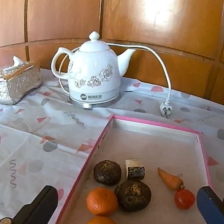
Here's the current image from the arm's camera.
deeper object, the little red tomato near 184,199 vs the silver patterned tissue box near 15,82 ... the silver patterned tissue box
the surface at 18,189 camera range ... 214 millimeters
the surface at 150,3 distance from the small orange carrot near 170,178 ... 484 millimeters
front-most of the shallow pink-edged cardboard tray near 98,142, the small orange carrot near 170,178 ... the small orange carrot
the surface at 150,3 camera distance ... 424 millimeters
